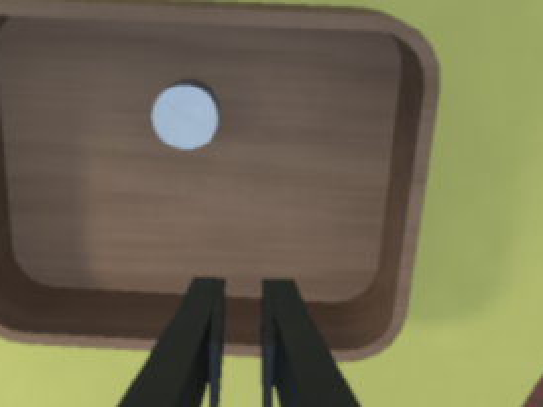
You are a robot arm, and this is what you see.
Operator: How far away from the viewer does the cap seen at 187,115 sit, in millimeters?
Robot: 252
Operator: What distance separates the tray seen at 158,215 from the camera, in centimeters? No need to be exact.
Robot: 28
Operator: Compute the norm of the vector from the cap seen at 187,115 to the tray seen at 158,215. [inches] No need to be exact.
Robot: 2
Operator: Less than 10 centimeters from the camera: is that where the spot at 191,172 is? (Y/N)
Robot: N
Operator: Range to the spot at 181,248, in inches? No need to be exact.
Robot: 11
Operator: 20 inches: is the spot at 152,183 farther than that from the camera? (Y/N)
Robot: N
